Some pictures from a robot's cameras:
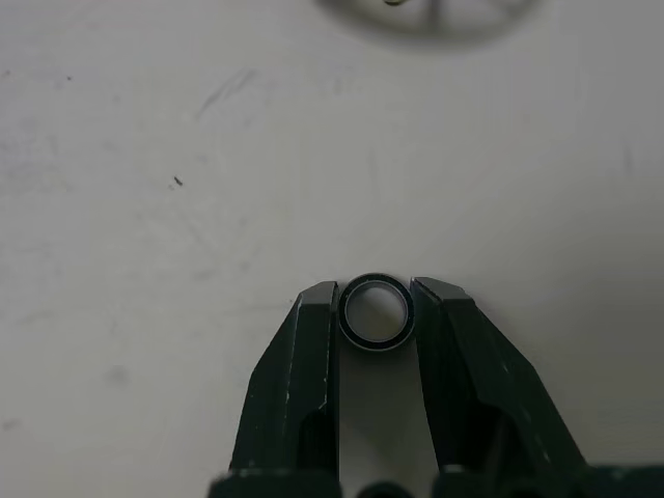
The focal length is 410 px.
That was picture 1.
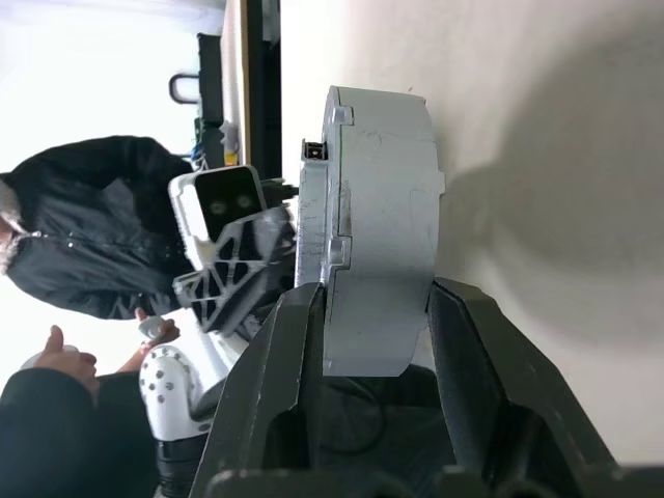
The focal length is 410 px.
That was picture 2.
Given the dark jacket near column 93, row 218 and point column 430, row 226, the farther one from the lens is the dark jacket near column 93, row 218.
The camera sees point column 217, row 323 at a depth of 17.2 cm.
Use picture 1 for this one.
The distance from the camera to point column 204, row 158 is 12.3 cm.
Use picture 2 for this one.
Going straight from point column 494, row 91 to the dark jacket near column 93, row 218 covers 103.1 cm.
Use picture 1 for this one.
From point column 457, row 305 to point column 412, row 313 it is 1.8 cm.
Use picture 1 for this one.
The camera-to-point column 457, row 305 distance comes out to 8.1 cm.
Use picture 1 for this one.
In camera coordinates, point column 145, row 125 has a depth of 12.7 cm.
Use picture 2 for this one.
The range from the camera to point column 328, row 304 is 9.6 cm.
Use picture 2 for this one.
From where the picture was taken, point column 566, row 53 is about 12.9 cm away.
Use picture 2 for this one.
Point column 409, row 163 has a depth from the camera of 9.5 cm.
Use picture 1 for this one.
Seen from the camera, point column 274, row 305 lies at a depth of 11.0 cm.
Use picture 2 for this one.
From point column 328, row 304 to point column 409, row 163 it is 3.8 cm.
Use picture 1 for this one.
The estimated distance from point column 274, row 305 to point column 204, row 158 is 5.0 cm.
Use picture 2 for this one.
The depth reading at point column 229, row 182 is 21.3 cm.
